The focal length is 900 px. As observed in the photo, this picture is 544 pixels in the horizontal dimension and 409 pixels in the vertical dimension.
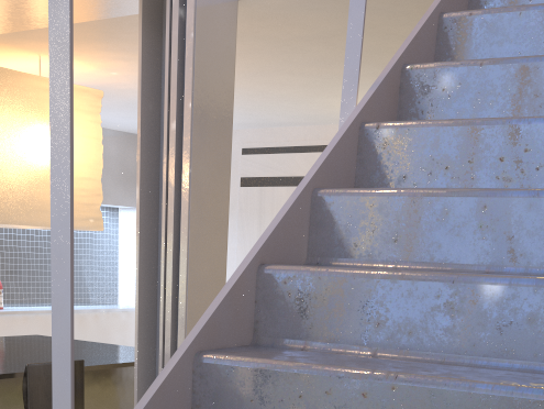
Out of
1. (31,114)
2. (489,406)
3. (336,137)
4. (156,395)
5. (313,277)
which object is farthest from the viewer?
(31,114)

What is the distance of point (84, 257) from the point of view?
184 inches

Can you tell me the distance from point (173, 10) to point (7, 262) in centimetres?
236

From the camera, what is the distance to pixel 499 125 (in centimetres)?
119

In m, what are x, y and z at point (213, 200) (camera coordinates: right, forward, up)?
(-0.13, 2.25, 0.01)

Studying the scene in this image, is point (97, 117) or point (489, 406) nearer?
point (489, 406)

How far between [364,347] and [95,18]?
176cm

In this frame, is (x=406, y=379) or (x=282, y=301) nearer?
(x=406, y=379)

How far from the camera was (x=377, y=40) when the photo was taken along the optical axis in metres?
2.68

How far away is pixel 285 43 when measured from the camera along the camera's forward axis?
2.75m

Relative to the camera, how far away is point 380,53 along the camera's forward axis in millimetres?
2834

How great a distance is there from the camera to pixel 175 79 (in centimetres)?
221

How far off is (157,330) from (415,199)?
51.6 inches

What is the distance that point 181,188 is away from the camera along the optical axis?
2.19 metres

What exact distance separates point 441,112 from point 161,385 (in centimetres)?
64

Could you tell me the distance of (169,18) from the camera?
7.33ft

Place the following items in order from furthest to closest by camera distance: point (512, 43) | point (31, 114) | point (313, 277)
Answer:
point (31, 114)
point (512, 43)
point (313, 277)

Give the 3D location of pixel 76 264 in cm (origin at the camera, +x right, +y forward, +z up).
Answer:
(-96, 464, -27)

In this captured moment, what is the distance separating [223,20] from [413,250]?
128 centimetres

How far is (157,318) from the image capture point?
230 centimetres

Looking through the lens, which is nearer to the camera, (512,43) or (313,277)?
(313,277)

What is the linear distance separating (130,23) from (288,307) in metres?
1.70

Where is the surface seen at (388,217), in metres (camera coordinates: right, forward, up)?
(0.13, 1.11, -0.02)
